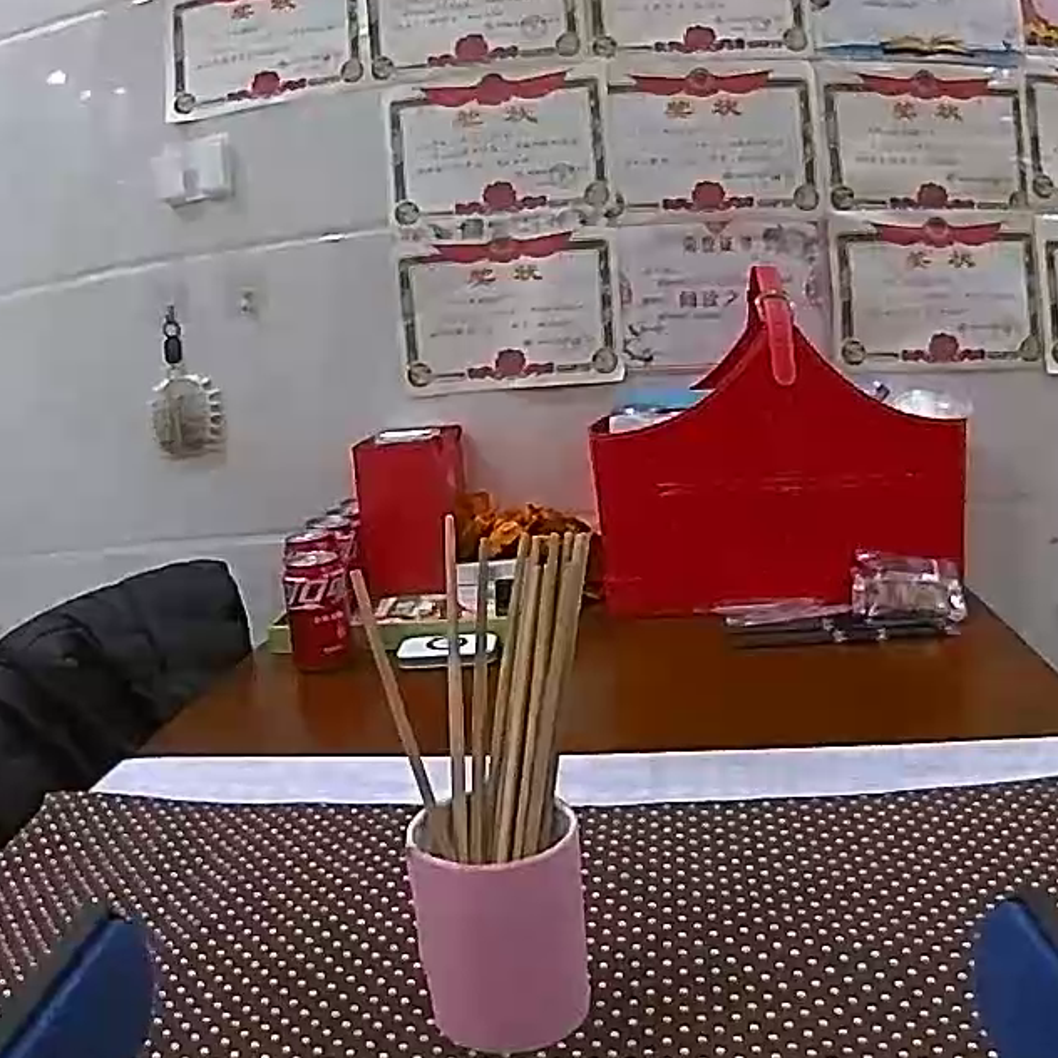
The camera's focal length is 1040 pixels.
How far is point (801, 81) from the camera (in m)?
1.131
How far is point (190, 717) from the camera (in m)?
0.930
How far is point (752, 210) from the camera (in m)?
1.186
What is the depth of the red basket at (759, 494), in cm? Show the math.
Physical size ≈ 40.7 cm
Edge pixels: (592, 449), (964, 422)
Size in pixels = √((964 - 592)² + (449 - 422)²) = 373 px
Distance = focal length × physical size / size in pixels = 1040 × 40.7 / 373 = 113.5 cm
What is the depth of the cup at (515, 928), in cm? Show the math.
Physical size ≈ 7.8 cm
Edge pixels: (417, 933), (584, 925)
Size in pixels = √((584 - 417)² + (933 - 925)²) = 167 px
Distance = focal length × physical size / size in pixels = 1040 × 7.8 / 167 = 48.6 cm
